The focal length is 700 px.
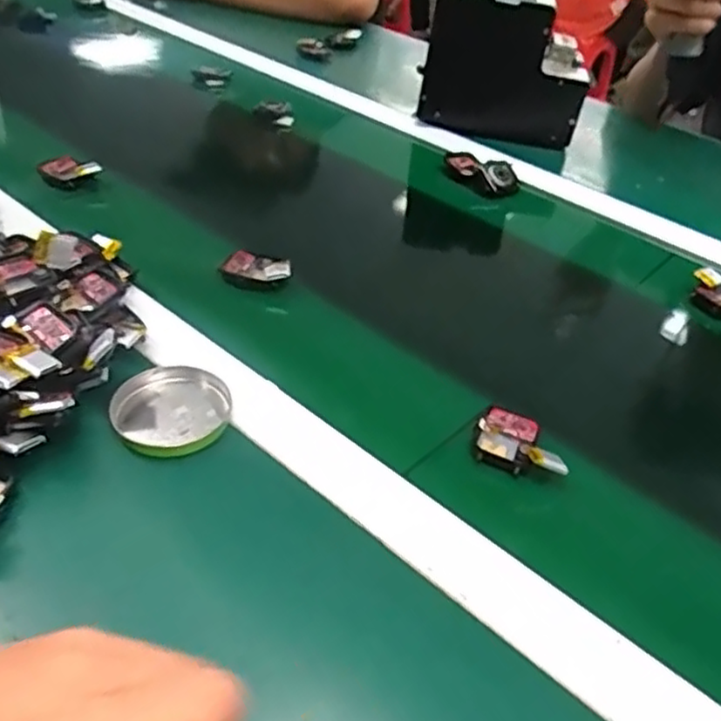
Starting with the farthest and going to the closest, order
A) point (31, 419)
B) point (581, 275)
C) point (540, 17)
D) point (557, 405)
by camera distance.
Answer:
point (557, 405)
point (581, 275)
point (540, 17)
point (31, 419)

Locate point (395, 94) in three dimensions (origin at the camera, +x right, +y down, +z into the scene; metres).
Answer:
(0.056, -0.423, 1.114)

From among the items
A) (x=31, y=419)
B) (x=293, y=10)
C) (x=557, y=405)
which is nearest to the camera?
(x=31, y=419)

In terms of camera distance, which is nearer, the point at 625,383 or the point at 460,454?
the point at 460,454

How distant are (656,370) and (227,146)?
964 millimetres

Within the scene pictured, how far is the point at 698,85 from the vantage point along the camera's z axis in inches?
37.09

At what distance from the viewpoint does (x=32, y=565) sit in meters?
0.34

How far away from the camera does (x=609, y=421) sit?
1.03 metres

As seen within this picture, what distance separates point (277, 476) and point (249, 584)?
6.0cm

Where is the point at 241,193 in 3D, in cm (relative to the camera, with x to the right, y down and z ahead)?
(-26.8, -37.7, 159.3)

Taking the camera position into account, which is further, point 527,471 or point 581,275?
point 581,275

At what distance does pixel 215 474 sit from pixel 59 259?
166 mm

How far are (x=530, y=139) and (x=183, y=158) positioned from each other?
916 millimetres

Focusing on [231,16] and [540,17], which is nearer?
[540,17]

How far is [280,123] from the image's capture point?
764mm

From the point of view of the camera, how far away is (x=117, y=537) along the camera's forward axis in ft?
1.16

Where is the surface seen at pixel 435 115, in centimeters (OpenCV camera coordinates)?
(8.5, -27.6, 78.9)

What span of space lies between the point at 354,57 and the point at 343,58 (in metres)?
0.04

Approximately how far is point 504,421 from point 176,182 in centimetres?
126.9

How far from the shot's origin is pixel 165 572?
0.35m

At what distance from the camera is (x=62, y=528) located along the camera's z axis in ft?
1.16

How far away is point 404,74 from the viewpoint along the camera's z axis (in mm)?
1087

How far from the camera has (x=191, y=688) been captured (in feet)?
0.66
